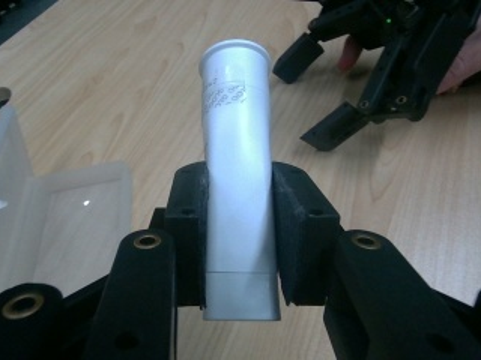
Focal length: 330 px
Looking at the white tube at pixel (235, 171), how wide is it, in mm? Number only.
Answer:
19
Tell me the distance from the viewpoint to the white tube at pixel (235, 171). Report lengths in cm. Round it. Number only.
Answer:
10
